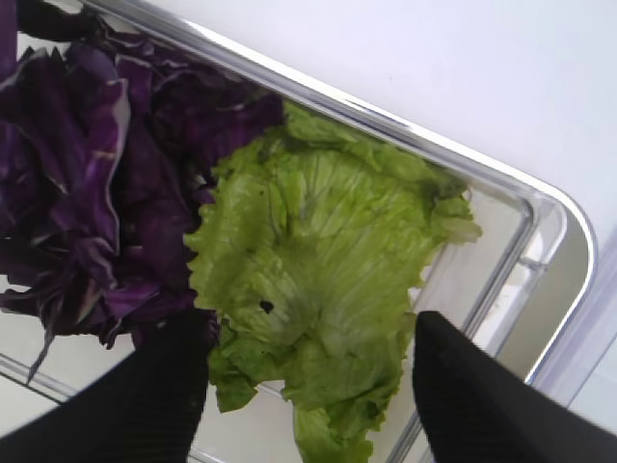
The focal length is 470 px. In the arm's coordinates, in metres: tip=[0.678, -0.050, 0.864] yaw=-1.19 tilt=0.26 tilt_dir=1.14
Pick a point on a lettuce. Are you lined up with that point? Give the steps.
Lettuce: at (326, 221)
Spot straight below the gripper: (335, 280)
Gap right in the picture ≈ -0.004 m
Gap up in the picture ≈ 0.021 m
Picture right, in the arm's axes = (cos(yaw), sin(yaw)) = (cos(-1.19), sin(-1.19)) = (0.372, -0.928)
Picture up, in the arm's axes = (-sin(yaw), cos(yaw)) = (0.928, 0.372)
Move = gap right · picture right + gap up · picture up = -0.004 · (0.372, -0.928) + 0.021 · (0.928, 0.372) = (0.018, 0.012) m
Target = tip + move = (0.678, -0.050) + (0.018, 0.012) = (0.696, -0.038) m
Length of the move = √(0.018² + 0.012²) = 0.022 m
Lined up (within 0.02 m)? 0.022 ≥ 0.02, so no
